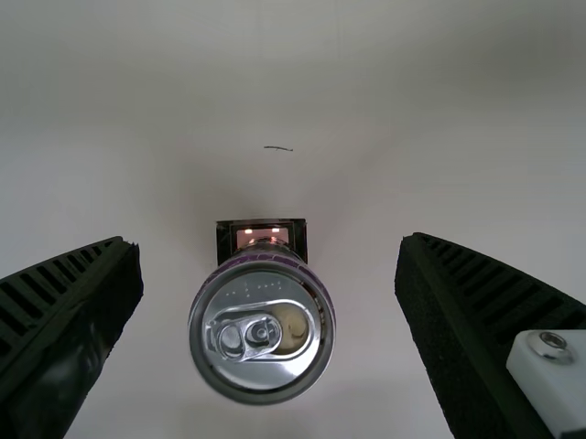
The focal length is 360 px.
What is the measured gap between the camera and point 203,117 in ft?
0.91

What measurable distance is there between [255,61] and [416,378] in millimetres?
287

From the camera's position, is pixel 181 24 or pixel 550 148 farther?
pixel 550 148

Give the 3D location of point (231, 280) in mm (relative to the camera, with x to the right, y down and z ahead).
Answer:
(-23, 25, 132)

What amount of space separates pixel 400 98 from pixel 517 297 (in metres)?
0.24

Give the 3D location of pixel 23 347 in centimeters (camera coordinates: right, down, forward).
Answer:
(-5.3, 2.6, 7.0)

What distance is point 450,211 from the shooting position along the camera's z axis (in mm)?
294

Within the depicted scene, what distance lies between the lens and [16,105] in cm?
26.7

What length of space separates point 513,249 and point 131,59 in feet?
1.13

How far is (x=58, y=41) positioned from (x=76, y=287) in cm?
26.6

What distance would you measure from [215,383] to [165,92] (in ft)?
0.74

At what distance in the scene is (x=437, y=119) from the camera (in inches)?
11.52

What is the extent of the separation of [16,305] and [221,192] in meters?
0.20

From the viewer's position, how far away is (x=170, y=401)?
27.6 cm

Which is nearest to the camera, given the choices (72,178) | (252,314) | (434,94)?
(252,314)

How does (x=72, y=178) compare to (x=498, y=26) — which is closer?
(x=72, y=178)

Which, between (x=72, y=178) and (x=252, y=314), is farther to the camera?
(x=72, y=178)

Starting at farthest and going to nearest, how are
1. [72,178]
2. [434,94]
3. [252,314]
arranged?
[434,94]
[72,178]
[252,314]

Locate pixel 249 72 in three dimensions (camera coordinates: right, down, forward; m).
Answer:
(-0.034, -0.112, 0.281)

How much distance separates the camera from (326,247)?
286mm

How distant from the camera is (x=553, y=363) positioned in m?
0.06

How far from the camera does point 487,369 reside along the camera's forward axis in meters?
0.07

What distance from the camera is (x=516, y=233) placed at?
29.8cm
